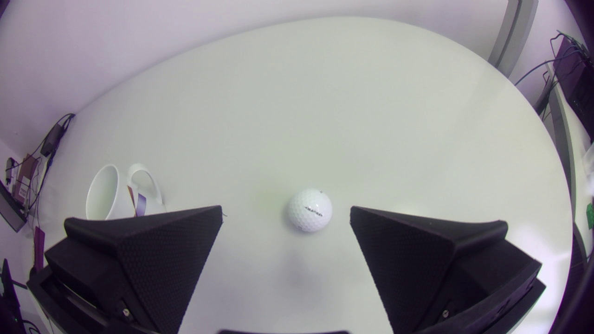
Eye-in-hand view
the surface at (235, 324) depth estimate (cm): 17.7
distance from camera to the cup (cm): 20.3
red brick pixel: red brick not found
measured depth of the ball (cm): 19.1
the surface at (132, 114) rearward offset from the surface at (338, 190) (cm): 17.0
